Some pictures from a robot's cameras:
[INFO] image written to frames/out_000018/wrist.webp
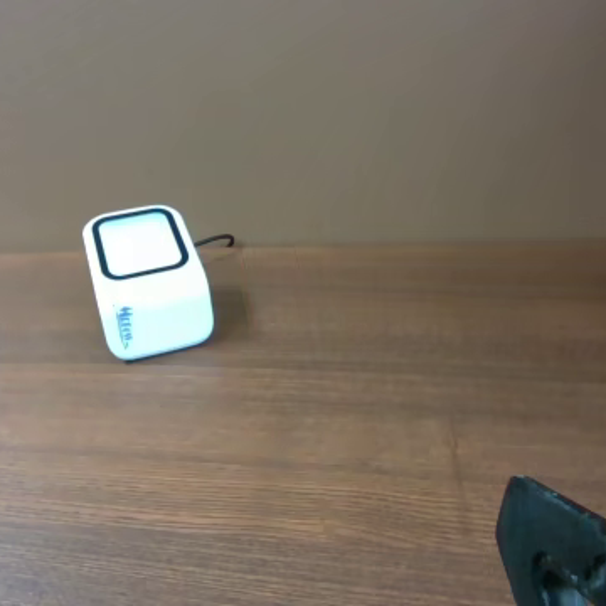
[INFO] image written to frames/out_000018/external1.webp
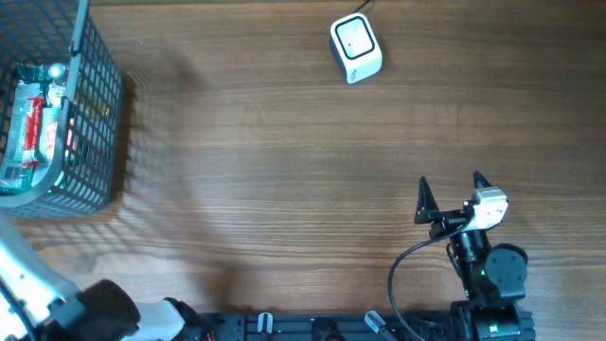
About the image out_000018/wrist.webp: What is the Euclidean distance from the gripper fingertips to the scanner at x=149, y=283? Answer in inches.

13.6 in

